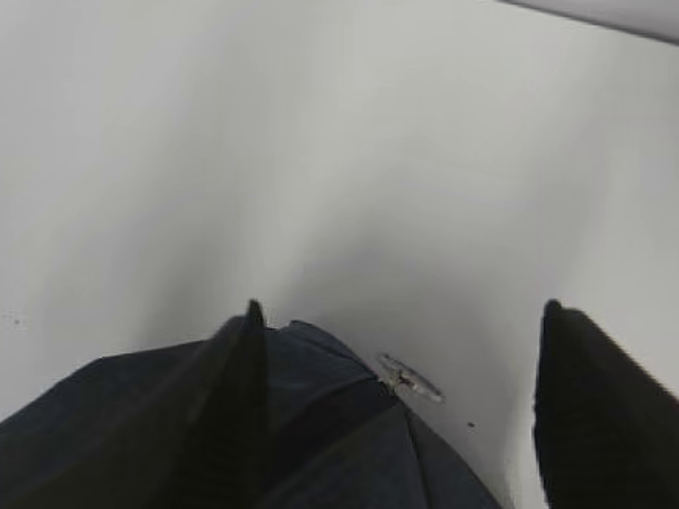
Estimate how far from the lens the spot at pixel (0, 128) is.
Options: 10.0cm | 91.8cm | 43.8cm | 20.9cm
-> 43.8cm
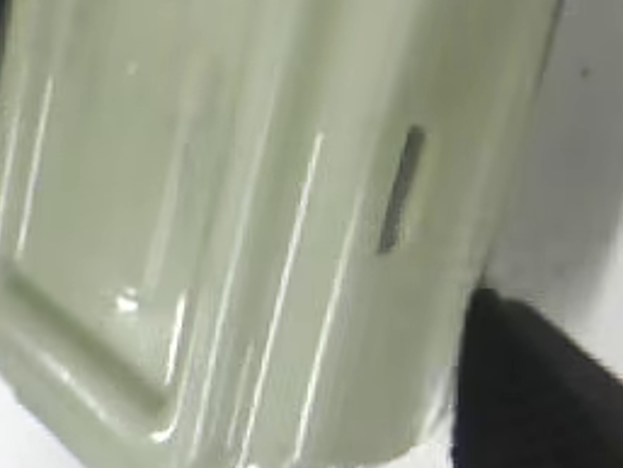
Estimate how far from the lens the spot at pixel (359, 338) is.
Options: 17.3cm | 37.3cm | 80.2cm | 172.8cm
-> 17.3cm
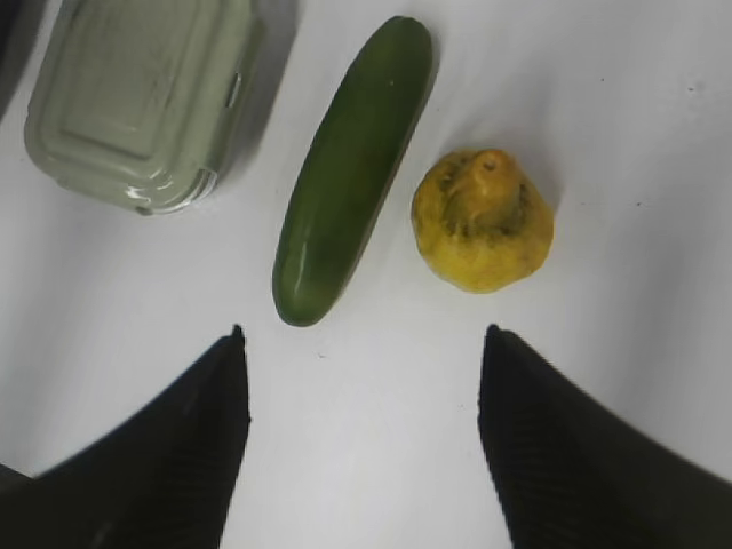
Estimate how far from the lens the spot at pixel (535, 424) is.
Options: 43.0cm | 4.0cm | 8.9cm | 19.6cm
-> 8.9cm
